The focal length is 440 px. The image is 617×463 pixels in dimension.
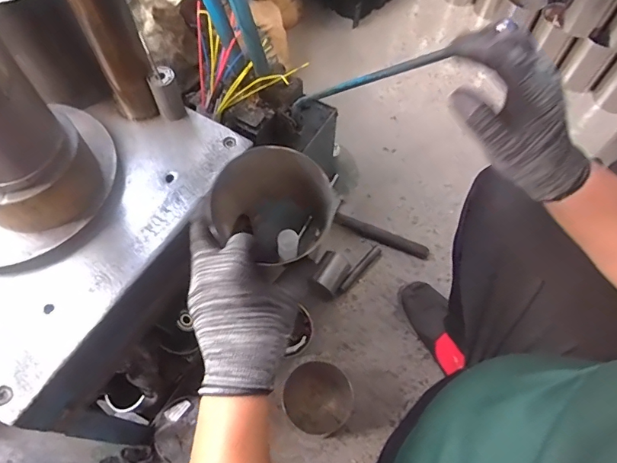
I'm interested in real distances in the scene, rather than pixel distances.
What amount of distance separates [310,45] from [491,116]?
112.8 cm

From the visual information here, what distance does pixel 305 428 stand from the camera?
88.9 centimetres

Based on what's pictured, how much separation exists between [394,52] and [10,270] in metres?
1.294

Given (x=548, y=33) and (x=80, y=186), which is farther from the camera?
(x=548, y=33)

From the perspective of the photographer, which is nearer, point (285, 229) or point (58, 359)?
point (58, 359)

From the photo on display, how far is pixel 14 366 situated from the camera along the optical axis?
50.2 centimetres

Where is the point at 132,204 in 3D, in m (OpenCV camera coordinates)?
(-0.241, -0.037, 0.600)

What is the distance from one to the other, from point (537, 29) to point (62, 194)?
1339mm

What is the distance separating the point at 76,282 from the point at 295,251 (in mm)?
484

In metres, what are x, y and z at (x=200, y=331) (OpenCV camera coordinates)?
(-0.097, 0.090, 0.394)

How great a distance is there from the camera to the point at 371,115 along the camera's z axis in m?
1.240

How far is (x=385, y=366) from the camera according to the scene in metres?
0.947

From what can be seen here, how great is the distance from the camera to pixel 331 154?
1055 millimetres

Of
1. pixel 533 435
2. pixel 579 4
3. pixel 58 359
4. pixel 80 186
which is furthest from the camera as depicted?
pixel 579 4

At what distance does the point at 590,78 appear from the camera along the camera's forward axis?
4.235ft

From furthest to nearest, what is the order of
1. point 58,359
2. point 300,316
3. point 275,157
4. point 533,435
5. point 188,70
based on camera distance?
point 300,316
point 188,70
point 58,359
point 275,157
point 533,435

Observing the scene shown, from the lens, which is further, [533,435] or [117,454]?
[117,454]

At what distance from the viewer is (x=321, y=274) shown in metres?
0.948

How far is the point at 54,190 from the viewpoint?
1.725 feet

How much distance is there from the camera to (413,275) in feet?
3.394

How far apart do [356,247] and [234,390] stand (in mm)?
723

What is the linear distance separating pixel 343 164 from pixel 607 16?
792 mm

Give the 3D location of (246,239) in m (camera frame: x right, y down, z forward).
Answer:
(-0.057, 0.007, 0.399)
